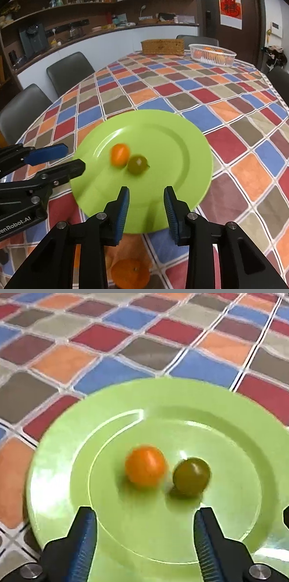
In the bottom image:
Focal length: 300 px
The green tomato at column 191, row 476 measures 0.027 meters across.
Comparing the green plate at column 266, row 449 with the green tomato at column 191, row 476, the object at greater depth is the green plate.
